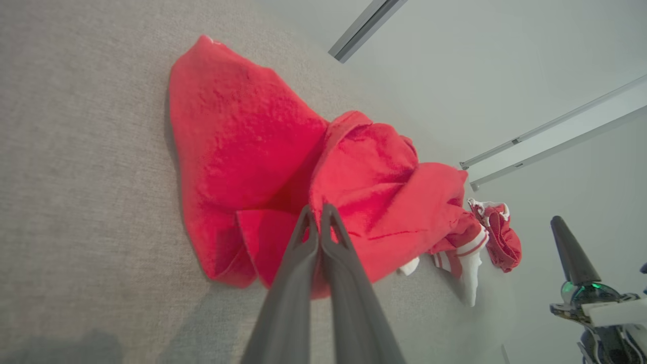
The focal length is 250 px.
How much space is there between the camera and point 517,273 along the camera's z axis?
1.042m

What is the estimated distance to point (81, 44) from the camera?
0.139 meters

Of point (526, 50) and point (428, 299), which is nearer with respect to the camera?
point (428, 299)

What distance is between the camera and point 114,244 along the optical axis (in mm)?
118

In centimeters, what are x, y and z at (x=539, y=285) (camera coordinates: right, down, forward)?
(88.8, 44.7, 99.2)

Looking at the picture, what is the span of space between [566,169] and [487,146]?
318mm

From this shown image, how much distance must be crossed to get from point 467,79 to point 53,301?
3.372ft

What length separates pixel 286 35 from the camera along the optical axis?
31.4cm

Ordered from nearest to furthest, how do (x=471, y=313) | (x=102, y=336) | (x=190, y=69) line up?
(x=102, y=336), (x=190, y=69), (x=471, y=313)

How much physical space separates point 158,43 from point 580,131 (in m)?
1.455

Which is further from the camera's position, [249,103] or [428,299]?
[428,299]

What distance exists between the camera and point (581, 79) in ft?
2.788

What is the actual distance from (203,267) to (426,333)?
0.246m

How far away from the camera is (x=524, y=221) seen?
1.056 m

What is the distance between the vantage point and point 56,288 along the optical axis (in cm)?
9.8

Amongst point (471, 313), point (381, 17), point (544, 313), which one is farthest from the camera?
point (544, 313)

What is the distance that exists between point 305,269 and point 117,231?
0.109m

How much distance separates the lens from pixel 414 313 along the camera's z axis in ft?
0.847

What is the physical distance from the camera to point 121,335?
0.107m

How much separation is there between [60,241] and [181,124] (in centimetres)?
7.7

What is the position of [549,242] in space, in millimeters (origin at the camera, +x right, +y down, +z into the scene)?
(918, 265, 979)

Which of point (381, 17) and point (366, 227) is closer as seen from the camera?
point (366, 227)

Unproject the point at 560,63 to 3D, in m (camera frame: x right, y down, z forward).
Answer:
(0.793, -0.383, 0.791)
